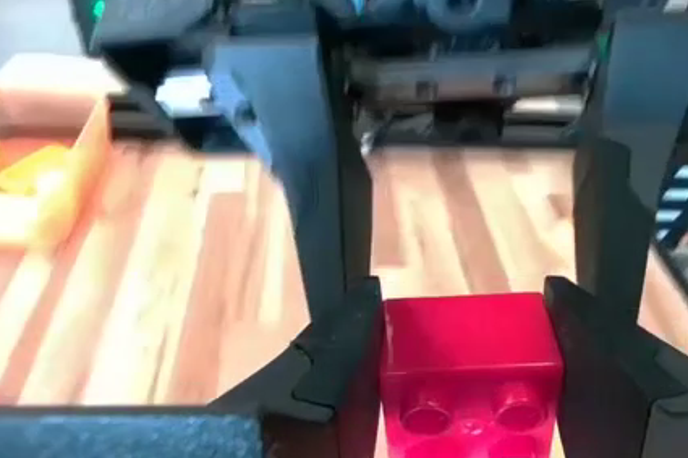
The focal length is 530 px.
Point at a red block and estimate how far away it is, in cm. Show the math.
Location: (471, 366)
Edge pixels: (382, 394), (559, 387)
Span in pixels = √((559 − 382)² + (394 − 387)²) = 177 px
Actual span ≈ 3.0 cm
Distance from the camera = focal length × actual span / span in pixels = 530 × 3.0 / 177 = 9.0 cm
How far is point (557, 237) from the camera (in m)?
0.572
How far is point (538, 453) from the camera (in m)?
0.099
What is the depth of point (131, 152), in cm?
57.6
